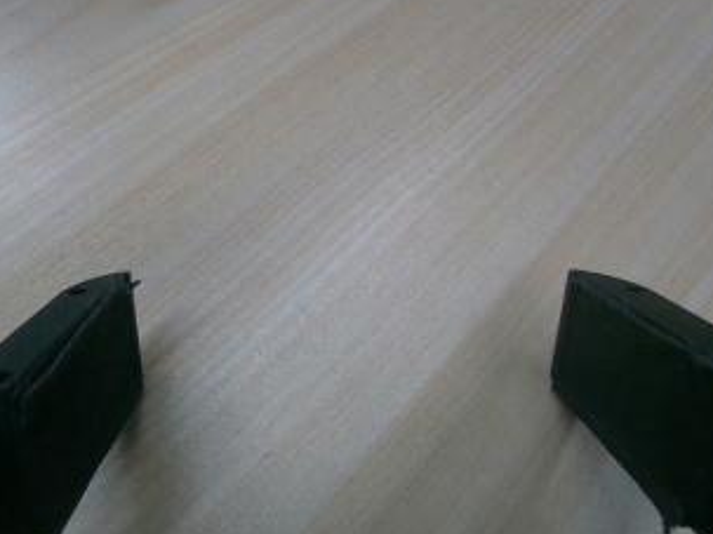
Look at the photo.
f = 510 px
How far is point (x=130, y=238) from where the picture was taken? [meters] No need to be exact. Close to 0.11 meters.
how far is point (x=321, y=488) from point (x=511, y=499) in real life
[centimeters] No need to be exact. That's roughly 4 centimeters.
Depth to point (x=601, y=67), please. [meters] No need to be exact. Somewhere near 0.15 meters.
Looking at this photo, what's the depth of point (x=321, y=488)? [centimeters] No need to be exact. Approximately 9 centimeters.
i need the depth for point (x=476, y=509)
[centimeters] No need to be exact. The depth is 10 centimeters.
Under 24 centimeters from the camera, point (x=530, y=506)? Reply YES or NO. YES.
